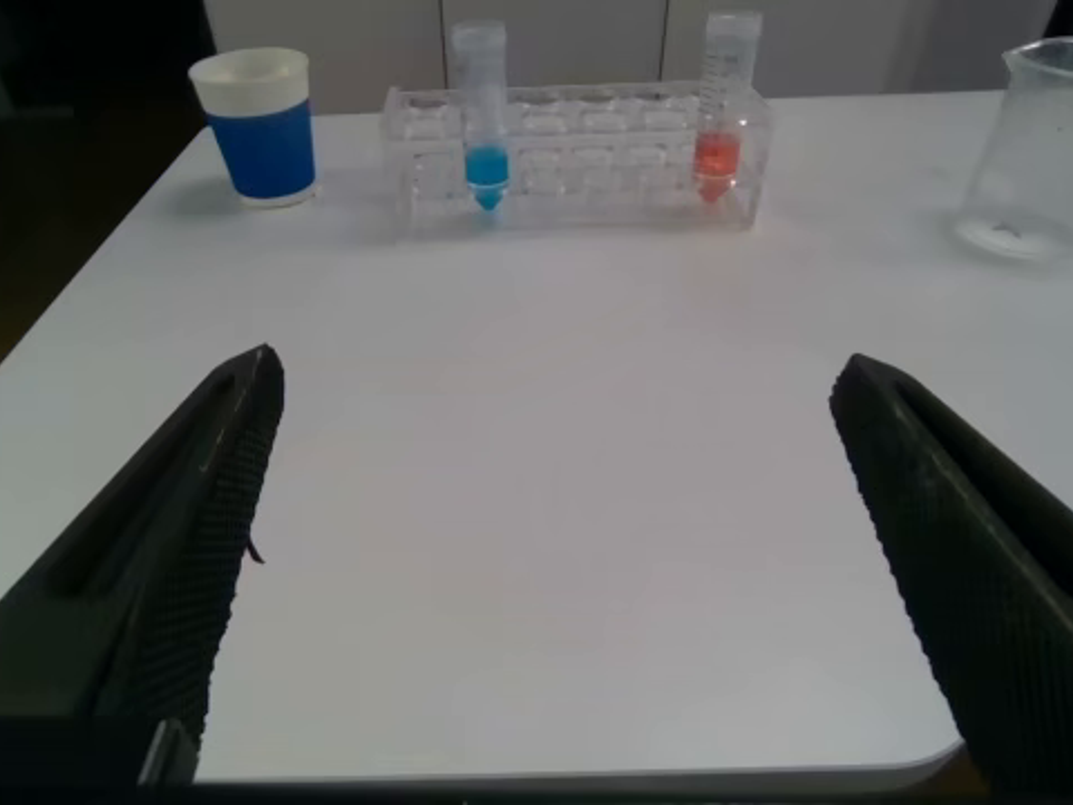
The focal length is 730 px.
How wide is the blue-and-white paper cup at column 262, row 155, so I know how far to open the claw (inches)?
2.5 inches.
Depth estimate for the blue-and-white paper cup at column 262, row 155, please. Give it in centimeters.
48.9 centimeters.
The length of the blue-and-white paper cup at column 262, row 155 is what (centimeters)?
10.5 centimeters.
